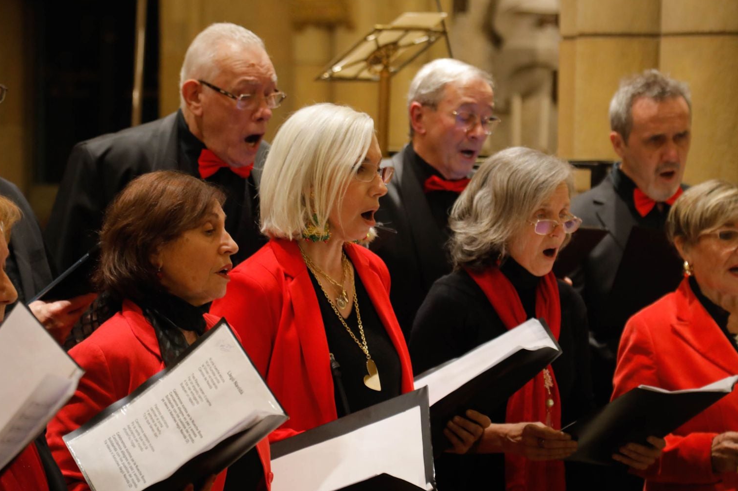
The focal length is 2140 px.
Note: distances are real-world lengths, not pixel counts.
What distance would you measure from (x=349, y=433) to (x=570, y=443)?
3.47 ft

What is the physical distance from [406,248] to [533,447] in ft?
6.18

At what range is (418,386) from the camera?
17.8 feet

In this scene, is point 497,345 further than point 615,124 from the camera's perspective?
No

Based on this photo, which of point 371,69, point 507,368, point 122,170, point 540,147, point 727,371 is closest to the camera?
point 507,368

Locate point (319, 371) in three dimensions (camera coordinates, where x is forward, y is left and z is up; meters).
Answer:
(4.88, 0.11, -0.29)

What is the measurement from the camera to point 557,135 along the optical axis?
12579 millimetres

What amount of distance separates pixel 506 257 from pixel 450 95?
5.92 ft

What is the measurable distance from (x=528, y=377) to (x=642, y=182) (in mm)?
3044

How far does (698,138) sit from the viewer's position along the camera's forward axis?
989 centimetres

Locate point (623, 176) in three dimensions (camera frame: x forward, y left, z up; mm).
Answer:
(7909, -943, 255)

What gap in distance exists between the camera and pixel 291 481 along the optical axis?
434 cm

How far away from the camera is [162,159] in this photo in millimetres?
6987

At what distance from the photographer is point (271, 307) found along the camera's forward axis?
4.97m

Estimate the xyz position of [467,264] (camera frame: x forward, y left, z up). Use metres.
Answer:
(5.97, -0.28, -0.05)

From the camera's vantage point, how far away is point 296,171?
5114 mm

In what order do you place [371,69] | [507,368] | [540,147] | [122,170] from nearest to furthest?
[507,368] → [122,170] → [371,69] → [540,147]

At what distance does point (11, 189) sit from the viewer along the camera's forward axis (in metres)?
6.31

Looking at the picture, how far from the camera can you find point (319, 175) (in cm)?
510

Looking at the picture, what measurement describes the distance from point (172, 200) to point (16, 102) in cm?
1139

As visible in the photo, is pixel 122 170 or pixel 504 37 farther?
pixel 504 37

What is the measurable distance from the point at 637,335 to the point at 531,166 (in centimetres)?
56

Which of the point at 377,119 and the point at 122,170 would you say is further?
the point at 377,119
